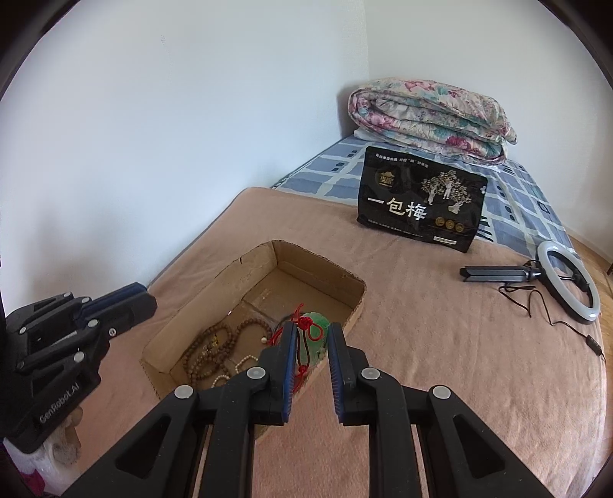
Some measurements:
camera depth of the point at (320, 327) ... 4.8 inches
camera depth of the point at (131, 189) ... 12.2 inches
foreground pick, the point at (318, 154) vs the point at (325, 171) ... the point at (325, 171)
